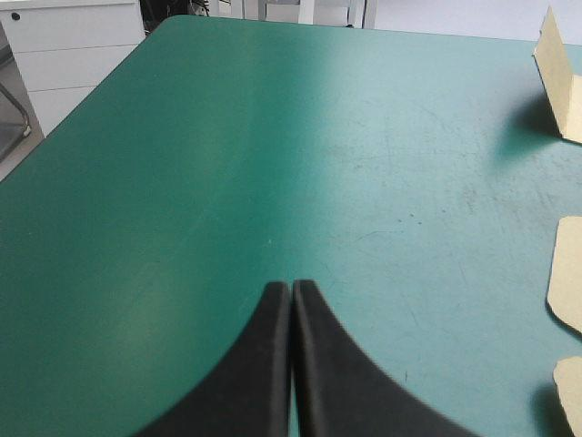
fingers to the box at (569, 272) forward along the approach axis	7.4 in
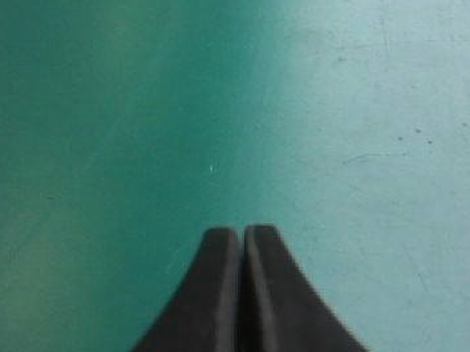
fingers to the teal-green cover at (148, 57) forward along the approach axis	11.8 in
